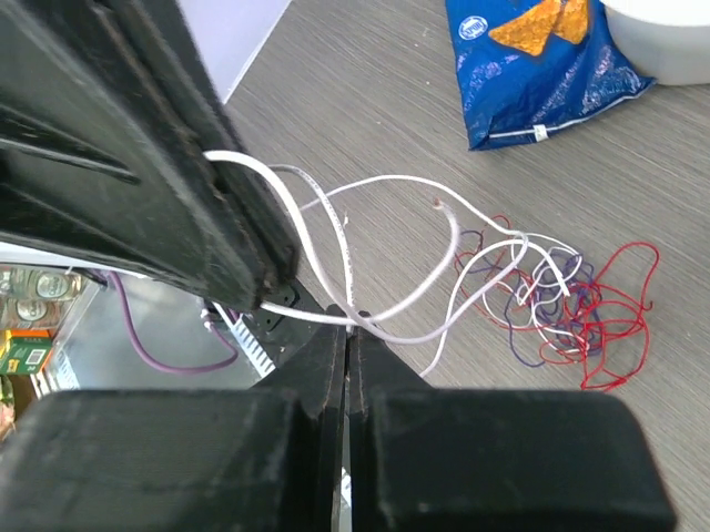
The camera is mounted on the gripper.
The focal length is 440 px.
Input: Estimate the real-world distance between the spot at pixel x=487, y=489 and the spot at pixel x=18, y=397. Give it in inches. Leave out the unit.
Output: 103.7
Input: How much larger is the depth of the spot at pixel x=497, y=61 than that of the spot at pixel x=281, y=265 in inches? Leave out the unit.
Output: 13.2
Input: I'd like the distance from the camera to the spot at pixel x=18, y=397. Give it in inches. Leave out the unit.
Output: 79.8
